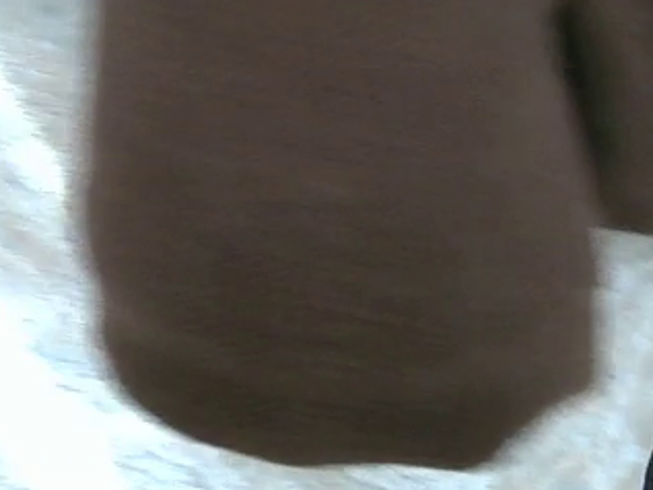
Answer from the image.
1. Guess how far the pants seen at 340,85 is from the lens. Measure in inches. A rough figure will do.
Around 4 inches
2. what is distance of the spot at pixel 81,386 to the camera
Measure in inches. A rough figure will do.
Around 7 inches
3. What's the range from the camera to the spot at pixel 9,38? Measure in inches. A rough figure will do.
Around 6 inches
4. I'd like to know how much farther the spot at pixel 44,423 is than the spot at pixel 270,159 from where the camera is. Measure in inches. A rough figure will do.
Around 3 inches
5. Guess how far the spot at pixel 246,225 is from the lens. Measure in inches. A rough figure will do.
Around 4 inches
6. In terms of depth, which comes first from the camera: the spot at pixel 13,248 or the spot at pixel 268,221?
The spot at pixel 268,221
